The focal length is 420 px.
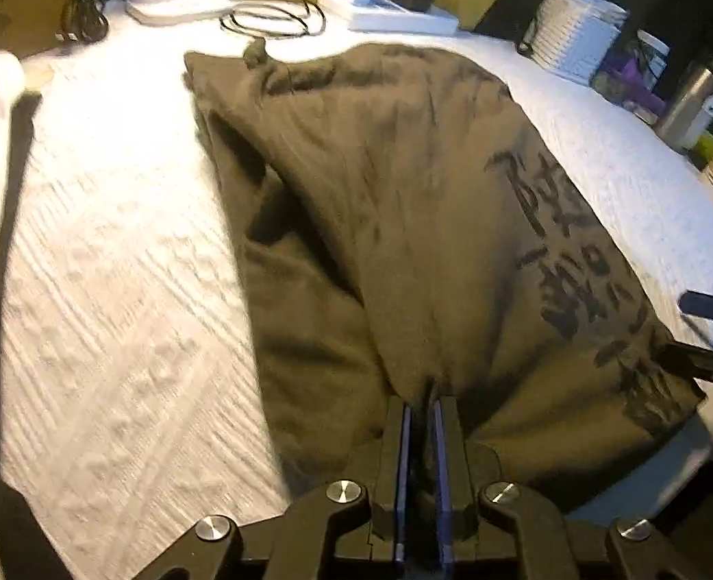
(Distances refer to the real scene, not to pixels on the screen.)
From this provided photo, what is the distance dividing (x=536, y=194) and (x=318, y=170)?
0.472 feet

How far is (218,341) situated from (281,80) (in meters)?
0.170

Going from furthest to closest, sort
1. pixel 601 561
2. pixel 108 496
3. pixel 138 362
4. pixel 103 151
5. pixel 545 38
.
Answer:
pixel 545 38
pixel 103 151
pixel 138 362
pixel 108 496
pixel 601 561

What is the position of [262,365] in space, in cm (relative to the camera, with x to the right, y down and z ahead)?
(-3.4, 2.6, 14.7)

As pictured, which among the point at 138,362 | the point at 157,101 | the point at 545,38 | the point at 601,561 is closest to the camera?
the point at 601,561

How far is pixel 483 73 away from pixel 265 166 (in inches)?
9.36

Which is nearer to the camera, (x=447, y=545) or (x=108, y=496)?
(x=447, y=545)

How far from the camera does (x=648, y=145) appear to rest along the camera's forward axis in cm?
46.3

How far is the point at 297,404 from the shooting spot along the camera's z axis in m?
0.139

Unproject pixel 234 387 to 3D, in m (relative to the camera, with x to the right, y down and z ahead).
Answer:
(-0.046, 0.035, 0.149)

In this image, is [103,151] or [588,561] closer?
[588,561]

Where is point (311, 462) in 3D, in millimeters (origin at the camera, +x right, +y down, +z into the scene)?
(-15, 54, 126)

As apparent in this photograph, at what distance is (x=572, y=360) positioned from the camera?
17.2 centimetres

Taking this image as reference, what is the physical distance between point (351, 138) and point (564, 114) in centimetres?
33.9

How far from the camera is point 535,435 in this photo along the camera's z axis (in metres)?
0.140

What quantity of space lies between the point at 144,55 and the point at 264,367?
0.947 ft

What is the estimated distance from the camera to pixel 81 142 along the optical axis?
20.0cm

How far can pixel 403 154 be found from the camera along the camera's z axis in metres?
0.229

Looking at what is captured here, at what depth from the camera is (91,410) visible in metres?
0.127

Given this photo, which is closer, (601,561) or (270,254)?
(601,561)

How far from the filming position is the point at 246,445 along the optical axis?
0.453 feet

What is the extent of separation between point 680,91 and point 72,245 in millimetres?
728

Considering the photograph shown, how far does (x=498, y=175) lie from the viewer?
0.781ft
